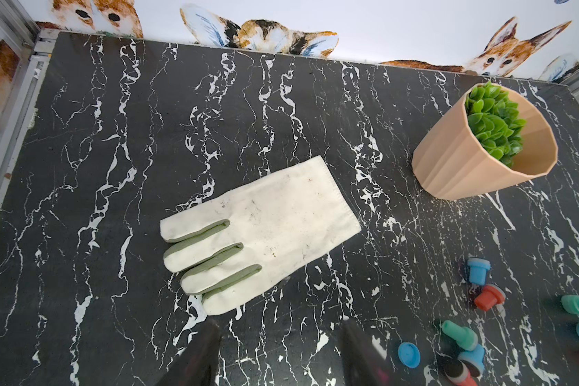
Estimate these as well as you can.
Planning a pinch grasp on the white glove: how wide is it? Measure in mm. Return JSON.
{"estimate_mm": 134}

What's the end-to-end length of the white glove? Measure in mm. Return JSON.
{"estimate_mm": 232}

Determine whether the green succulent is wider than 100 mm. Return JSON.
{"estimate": false}

